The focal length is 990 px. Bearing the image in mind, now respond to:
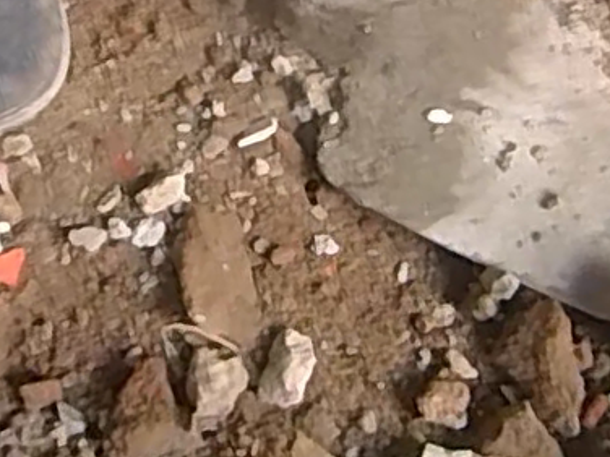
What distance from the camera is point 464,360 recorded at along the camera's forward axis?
484mm

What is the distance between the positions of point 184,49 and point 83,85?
0.055 m

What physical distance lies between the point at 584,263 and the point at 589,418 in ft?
0.255

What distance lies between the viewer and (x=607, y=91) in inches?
20.39

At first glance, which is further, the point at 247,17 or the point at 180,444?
the point at 247,17

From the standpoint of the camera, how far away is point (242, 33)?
21.07 inches

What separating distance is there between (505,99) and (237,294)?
0.174 meters

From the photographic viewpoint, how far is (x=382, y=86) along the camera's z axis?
50.5cm

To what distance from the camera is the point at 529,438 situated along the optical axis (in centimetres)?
45.5

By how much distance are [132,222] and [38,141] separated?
2.67 inches

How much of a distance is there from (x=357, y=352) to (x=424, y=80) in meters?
0.144

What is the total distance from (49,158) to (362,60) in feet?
0.553

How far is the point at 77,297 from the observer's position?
0.510 metres

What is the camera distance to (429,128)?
1.676ft

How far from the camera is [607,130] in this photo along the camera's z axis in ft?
1.681

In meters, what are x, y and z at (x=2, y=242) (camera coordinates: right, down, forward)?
(-0.148, 0.006, 0.506)

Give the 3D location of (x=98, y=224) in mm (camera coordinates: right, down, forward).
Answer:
(-103, -3, 511)

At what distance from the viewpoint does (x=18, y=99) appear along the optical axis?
49.6 centimetres

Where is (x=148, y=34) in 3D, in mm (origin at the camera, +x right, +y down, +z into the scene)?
(-82, -103, 528)
